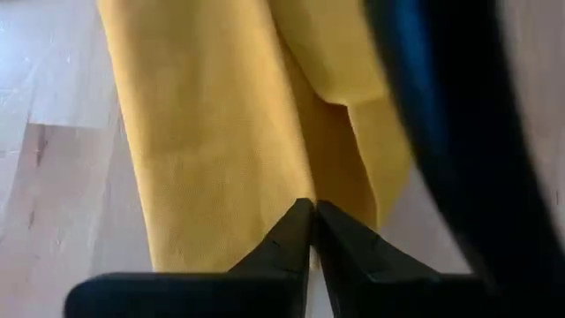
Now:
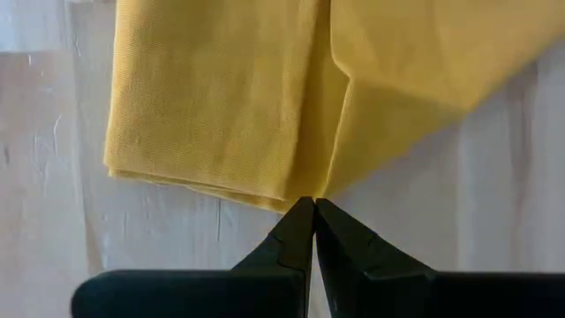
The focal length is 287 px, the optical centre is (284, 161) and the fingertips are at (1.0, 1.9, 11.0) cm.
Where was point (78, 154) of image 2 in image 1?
[98, 225]
